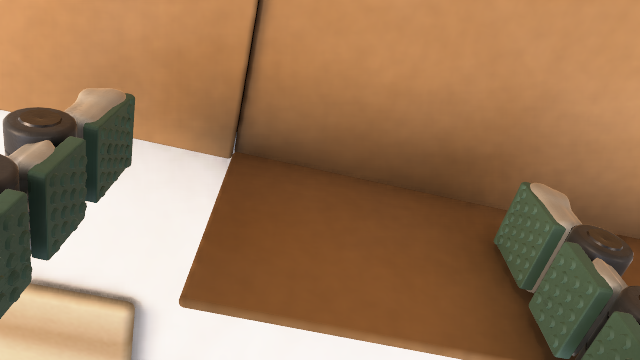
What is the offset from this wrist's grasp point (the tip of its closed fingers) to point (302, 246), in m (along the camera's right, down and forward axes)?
(-0.007, 0.020, -0.011)

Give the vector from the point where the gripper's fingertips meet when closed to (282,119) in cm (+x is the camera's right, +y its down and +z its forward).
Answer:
(-1.4, -1.8, 1.8)

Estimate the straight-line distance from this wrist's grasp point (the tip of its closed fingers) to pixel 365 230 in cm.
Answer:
2.0

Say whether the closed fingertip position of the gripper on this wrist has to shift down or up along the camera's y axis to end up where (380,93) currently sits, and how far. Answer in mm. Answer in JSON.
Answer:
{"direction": "up", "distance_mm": 26}

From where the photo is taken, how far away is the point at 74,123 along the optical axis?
0.117 metres

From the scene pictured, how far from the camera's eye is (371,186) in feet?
0.568

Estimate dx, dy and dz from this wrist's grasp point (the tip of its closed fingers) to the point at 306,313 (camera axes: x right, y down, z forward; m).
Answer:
(-0.005, 0.033, -0.031)

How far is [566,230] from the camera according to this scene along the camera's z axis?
0.430 feet

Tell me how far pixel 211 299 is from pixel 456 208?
9.4 centimetres

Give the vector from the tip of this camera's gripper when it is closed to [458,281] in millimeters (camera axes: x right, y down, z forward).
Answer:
(37, 30, -8)

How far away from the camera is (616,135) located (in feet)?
0.549

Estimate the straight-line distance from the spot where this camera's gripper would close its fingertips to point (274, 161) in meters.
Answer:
0.029

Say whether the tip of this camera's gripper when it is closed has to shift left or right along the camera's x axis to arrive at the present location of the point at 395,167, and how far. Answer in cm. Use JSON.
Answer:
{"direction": "right", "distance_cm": 2.4}

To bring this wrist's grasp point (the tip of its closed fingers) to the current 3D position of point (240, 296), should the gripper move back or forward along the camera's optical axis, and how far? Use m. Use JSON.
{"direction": "back", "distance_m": 0.031}

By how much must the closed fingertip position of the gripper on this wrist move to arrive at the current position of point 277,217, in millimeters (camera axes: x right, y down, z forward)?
(-14, 13, -3)

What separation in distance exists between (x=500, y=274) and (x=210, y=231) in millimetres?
84

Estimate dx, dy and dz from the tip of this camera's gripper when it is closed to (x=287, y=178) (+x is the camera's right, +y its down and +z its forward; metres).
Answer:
(-0.013, 0.001, 0.016)

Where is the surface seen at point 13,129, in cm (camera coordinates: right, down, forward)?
(-6.6, -1.1, 10.9)

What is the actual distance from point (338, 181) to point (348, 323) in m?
0.062

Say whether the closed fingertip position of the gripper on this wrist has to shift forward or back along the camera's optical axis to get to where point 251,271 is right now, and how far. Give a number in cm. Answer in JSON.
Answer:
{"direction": "back", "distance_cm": 2.4}
